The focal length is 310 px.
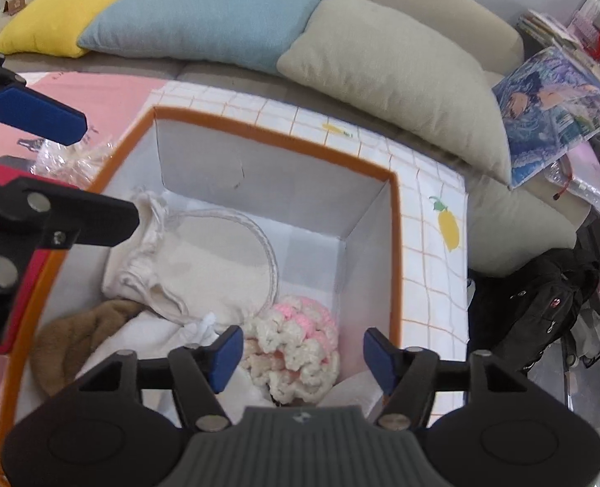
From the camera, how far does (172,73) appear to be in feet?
1.60

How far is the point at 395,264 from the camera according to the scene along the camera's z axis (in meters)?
0.20

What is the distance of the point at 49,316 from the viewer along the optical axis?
138mm

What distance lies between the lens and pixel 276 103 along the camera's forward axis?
1.440ft

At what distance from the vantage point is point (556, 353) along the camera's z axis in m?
0.86

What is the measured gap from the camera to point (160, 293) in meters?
0.21

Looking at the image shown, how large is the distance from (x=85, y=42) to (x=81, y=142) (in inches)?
11.26

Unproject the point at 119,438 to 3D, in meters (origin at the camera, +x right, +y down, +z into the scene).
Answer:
(-0.034, 0.036, 0.042)

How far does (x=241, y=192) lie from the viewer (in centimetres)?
29.8

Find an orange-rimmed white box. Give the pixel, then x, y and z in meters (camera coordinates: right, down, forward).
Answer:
(268, 132), at (-0.025, -0.087, 0.234)

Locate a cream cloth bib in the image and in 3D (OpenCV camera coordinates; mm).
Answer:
(197, 267), at (-97, 22, 283)

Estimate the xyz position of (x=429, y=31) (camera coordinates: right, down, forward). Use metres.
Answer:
(0.301, -0.506, 0.559)

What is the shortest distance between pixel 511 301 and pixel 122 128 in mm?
811

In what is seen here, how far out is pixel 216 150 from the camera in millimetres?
255

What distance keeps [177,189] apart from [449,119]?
1.369 ft

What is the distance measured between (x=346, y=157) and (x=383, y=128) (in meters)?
0.30

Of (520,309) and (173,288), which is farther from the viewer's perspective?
(520,309)

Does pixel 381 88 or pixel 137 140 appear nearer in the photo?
pixel 137 140

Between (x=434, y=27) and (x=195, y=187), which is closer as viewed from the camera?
(x=195, y=187)
